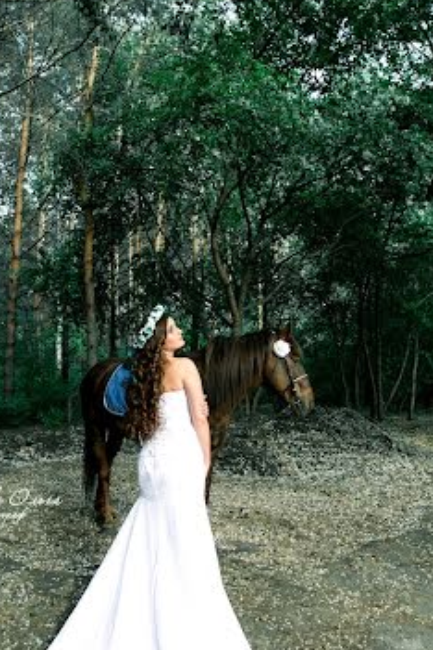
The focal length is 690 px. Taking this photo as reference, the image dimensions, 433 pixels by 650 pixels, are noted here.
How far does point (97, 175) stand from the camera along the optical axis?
50.9 ft

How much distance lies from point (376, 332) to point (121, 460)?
331 inches

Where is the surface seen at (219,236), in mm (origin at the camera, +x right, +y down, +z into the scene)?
(59, -2128, 16376)

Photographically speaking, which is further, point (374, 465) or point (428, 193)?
point (428, 193)

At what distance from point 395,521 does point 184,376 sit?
16.4 feet

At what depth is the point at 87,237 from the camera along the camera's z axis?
16.0 metres

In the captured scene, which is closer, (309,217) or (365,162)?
(365,162)

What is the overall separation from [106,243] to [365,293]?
7.11 meters

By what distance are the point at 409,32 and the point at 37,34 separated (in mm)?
13726

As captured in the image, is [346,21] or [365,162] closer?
[346,21]

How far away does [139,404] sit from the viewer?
407 centimetres

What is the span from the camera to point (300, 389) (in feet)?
27.0

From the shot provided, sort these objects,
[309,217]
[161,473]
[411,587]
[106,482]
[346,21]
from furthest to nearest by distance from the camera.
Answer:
1. [309,217]
2. [346,21]
3. [106,482]
4. [411,587]
5. [161,473]

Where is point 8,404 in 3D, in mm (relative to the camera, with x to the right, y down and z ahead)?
(-5018, 1901, 16599)

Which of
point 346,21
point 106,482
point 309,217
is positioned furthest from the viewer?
point 309,217

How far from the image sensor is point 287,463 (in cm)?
1198

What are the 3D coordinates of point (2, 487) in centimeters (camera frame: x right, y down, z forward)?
(-279, 211, 905)

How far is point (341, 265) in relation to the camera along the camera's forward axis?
58.2ft

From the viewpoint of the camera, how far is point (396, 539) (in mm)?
7356

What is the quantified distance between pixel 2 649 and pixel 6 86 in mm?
21111

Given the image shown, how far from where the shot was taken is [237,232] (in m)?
17.6

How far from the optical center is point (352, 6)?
9666mm

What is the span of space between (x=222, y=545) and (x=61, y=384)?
12911 millimetres
